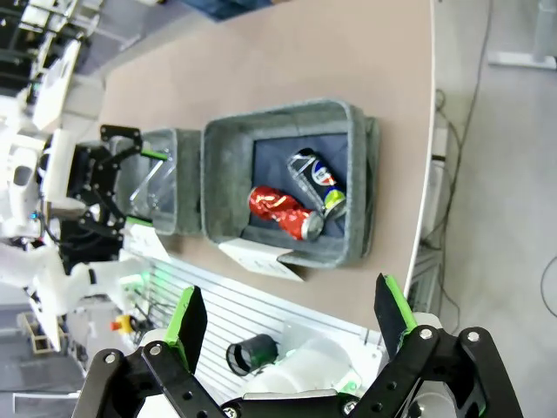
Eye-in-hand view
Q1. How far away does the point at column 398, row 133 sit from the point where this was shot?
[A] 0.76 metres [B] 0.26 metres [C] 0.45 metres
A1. C

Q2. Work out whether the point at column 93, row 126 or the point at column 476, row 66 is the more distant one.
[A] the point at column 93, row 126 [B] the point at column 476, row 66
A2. A

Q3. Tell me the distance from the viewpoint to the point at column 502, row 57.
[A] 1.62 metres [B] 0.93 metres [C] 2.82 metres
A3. B

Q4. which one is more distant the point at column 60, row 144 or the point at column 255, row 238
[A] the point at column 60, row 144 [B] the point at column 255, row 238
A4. B

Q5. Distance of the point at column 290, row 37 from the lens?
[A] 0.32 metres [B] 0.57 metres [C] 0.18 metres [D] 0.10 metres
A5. B

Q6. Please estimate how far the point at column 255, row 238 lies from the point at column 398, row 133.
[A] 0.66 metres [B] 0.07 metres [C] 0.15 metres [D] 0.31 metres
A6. D

